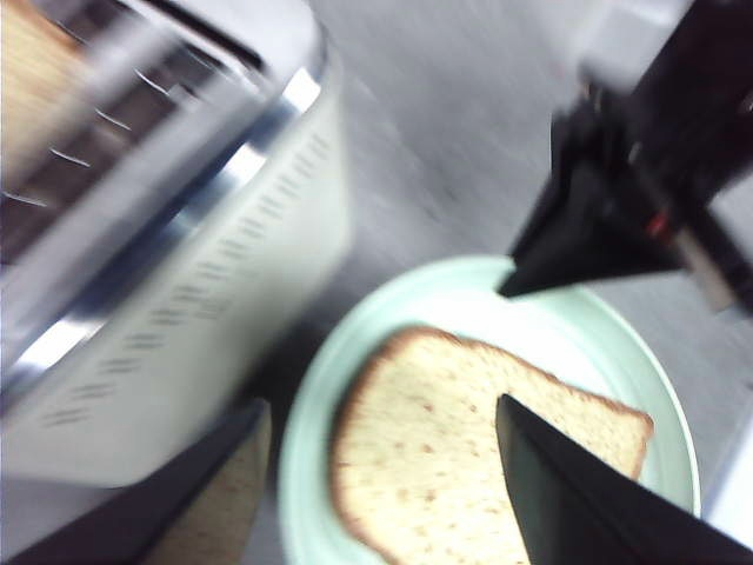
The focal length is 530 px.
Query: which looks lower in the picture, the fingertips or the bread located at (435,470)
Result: The bread located at (435,470) is lower in the picture.
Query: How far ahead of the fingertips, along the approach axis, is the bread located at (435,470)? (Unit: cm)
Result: I'd say 8.9cm.
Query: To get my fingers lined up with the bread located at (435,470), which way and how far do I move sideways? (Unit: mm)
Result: Estimate: 21mm to the right.
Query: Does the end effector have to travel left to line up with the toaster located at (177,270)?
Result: Yes
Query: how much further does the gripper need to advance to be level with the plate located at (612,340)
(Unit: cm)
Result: Something like 14.4cm.
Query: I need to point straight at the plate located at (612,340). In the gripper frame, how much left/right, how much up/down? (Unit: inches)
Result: Shift 4.6in to the right and 2.1in down.
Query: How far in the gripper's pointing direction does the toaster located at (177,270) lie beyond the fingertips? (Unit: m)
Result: 0.097m forward.
